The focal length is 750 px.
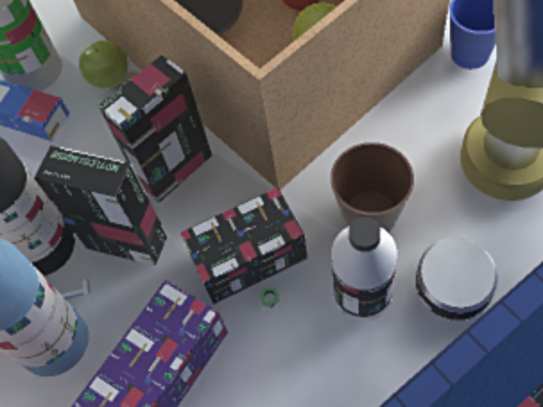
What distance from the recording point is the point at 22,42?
0.921 meters

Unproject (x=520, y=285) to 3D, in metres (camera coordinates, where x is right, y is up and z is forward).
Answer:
(0.166, -0.054, 0.494)

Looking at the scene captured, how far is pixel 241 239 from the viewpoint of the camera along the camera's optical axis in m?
0.800

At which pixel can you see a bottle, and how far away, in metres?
[362,269], 0.707 metres

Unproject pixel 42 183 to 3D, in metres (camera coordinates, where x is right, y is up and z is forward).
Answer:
(-0.222, 0.020, 0.745)

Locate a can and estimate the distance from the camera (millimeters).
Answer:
(456, 278), 789 millimeters

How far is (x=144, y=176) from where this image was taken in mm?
857

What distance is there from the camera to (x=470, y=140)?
864 mm

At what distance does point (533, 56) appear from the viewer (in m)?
0.671

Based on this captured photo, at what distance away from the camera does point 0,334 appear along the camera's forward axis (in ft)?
2.280

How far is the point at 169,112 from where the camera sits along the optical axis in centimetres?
80.3

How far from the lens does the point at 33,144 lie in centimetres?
96.2
